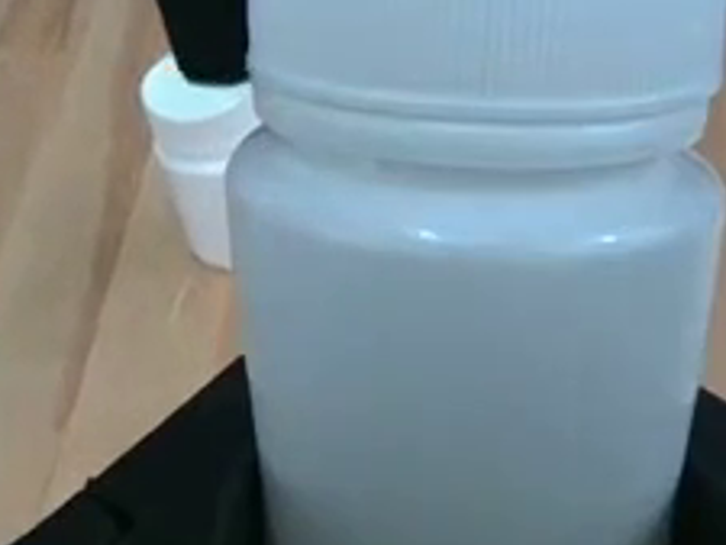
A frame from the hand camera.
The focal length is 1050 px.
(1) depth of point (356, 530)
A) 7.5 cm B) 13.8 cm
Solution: A
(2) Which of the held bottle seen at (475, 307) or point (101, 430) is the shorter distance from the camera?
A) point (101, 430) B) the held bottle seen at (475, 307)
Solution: B
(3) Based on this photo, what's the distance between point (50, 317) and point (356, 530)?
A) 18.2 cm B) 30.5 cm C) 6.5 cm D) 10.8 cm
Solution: B
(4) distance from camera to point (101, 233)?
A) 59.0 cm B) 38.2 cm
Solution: B
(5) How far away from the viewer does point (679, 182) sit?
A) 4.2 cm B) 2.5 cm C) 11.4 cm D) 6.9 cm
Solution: D
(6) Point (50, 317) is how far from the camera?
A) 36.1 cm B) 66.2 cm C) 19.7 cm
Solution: A
